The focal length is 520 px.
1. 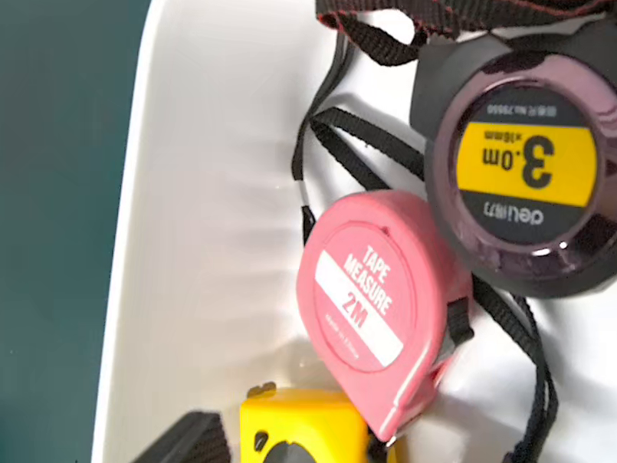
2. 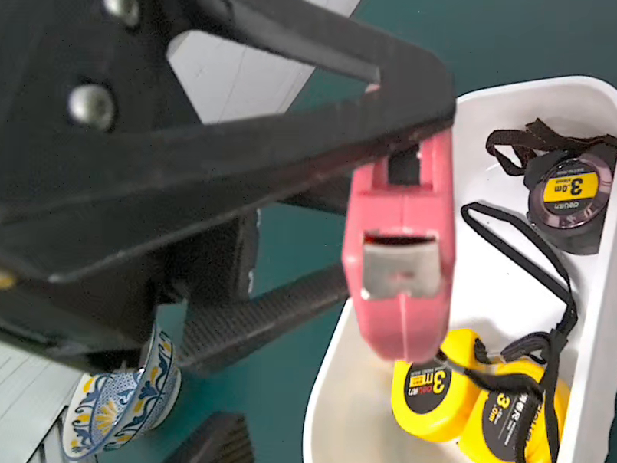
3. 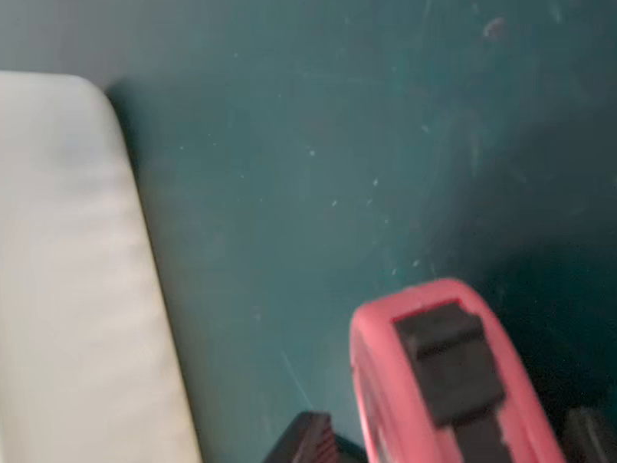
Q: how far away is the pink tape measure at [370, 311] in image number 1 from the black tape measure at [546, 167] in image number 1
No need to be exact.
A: 7 cm
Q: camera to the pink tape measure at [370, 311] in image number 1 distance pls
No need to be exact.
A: 16 cm
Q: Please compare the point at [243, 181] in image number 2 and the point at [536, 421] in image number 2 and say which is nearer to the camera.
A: the point at [243, 181] in image number 2
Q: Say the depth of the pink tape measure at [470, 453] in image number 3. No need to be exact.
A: 7 cm
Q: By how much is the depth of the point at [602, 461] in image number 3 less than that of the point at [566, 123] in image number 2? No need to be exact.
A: 23 cm
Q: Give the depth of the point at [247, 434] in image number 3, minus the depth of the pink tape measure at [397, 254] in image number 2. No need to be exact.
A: 12 cm
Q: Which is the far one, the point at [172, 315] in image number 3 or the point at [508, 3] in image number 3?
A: the point at [172, 315] in image number 3
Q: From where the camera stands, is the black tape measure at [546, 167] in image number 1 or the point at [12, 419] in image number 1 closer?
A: the black tape measure at [546, 167] in image number 1
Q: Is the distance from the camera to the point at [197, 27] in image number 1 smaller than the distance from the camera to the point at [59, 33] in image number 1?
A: yes
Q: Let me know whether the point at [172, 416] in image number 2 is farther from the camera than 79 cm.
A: no
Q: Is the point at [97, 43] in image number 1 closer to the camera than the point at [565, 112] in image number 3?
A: no
